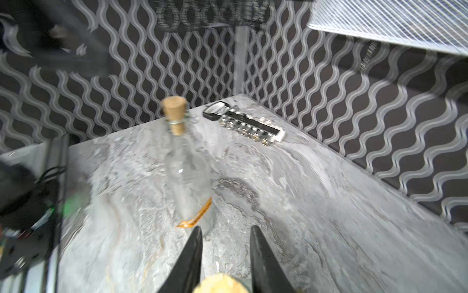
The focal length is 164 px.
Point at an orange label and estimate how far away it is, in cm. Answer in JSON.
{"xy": [200, 215], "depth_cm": 27.5}
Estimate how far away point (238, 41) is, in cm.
74.6
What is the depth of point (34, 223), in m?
0.33
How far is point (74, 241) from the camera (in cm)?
32.5
